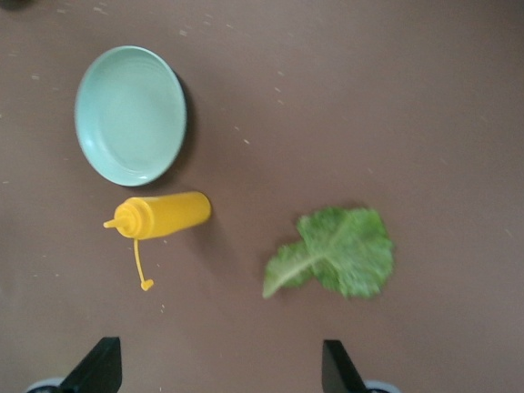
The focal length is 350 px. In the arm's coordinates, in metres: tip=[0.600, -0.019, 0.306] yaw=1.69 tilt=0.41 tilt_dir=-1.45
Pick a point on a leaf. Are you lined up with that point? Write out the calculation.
Leaf: pixel (346, 247)
Going straight down, the gripper lands at: (331, 242)
Gap right in the picture ≈ 0.017 m
Gap up in the picture ≈ -0.006 m
Picture right, in the arm's axes = (cos(yaw), sin(yaw)) = (cos(1.69), sin(1.69)) = (-0.119, 0.993)
Picture up, in the arm's axes = (-sin(yaw), cos(yaw)) = (-0.993, -0.119)
Move = gap right × picture right + gap up × picture up = 0.017 × (-0.119, 0.993) + (-0.006) × (-0.993, -0.119) = (0.004, 0.018) m
New position = tip + move = (0.600, -0.019) + (0.004, 0.018) = (0.604, -0.001) m
Length of the move = √(0.004² + 0.018²) = 0.018 m
Lined up (within 0.02 m)? 0.018 < 0.02, so yes
